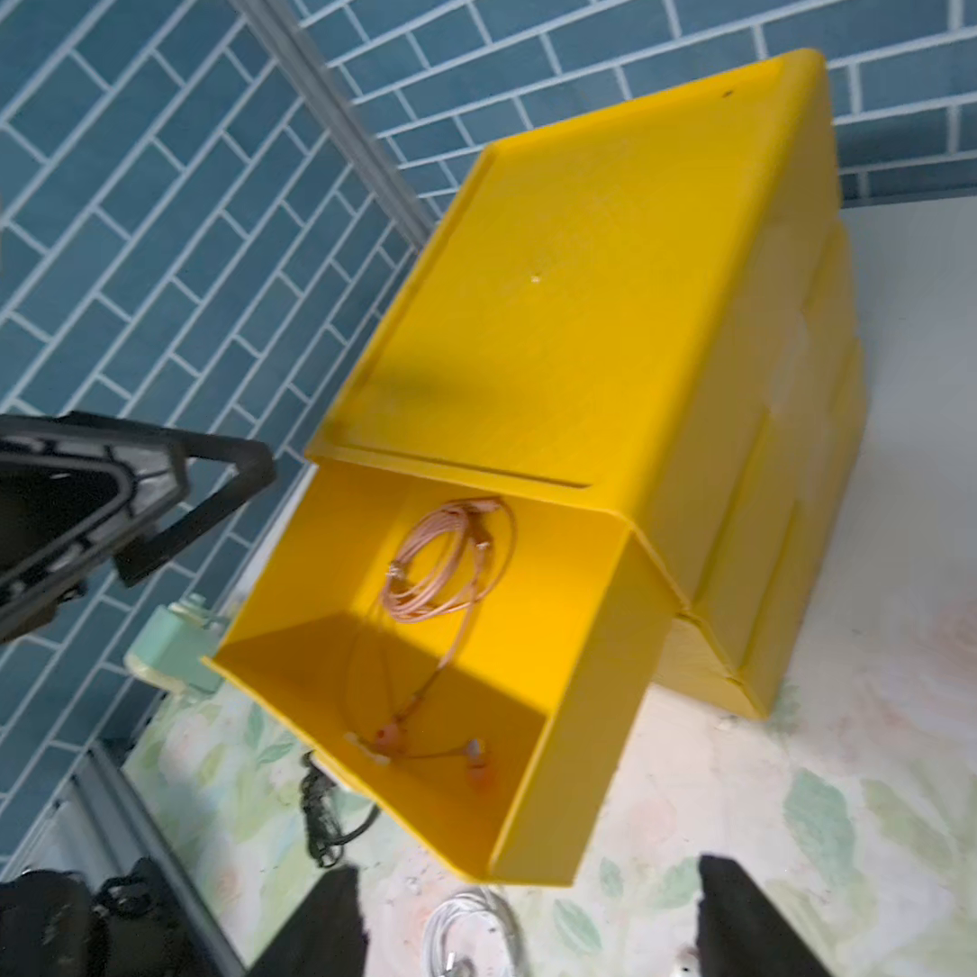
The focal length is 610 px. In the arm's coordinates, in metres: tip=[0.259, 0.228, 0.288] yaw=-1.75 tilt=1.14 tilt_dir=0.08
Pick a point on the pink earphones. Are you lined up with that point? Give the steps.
Pink earphones: at (445, 560)
Going straight down, the gripper lands at: (806, 963)
Gap right in the picture ≈ -0.111 m
Gap up in the picture ≈ 0.161 m
Picture right, in the arm's axes = (cos(yaw), sin(yaw)) = (cos(-1.75), sin(-1.75)) = (-0.178, -0.984)
Picture up, in the arm's axes = (-sin(yaw), cos(yaw)) = (0.984, -0.178)
Move = gap right · picture right + gap up · picture up = -0.111 · (-0.178, -0.984) + 0.161 · (0.984, -0.178) = (0.178, 0.081) m
New position = tip + move = (0.259, 0.228) + (0.178, 0.081) = (0.437, 0.309) m
Length of the move = √(0.178² + 0.081²) = 0.196 m
Lined up (within 0.02 m)? 0.196 ≥ 0.02, so no
